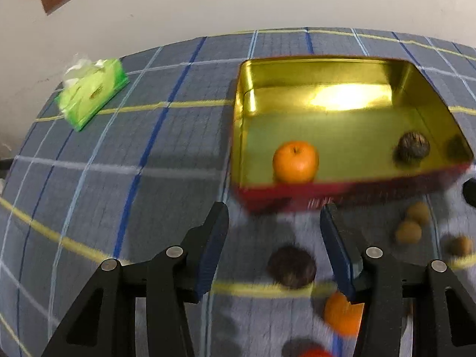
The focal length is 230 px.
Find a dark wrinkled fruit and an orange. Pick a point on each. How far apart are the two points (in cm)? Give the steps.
Dark wrinkled fruit: at (412, 148), depth ~ 21.1 cm
Orange: at (295, 161), depth ~ 19.5 cm
Gap in the image plane ~ 12.9 cm
Depth gap = 21.1 - 19.5 = 1.6 cm
Straight-line distance = sqrt(gap in the image plane**2 + depth gap**2) = sqrt(12.9**2 + 1.6**2) = 13.0 cm
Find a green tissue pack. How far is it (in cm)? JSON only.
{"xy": [91, 90], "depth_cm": 28.3}
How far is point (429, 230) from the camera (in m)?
0.176
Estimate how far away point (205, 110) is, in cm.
29.1
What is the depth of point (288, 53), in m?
0.368
